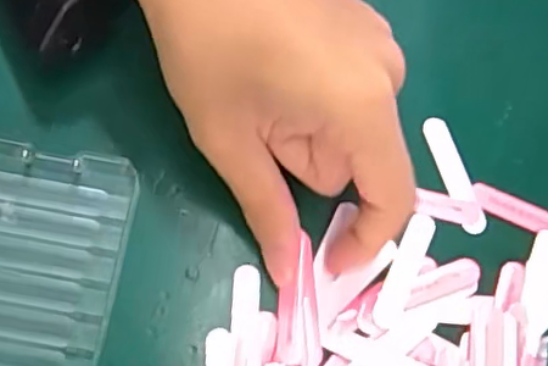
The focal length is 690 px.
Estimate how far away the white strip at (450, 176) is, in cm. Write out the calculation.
Edges: (430, 118), (479, 233)
Physical size ≈ 5.3 cm
Apparent size = √((479 - 430)² + (233 - 118)²) = 125 px
Distance from the camera = focal length × physical size / apparent size = 690 × 5.3 / 125 = 29.3 cm
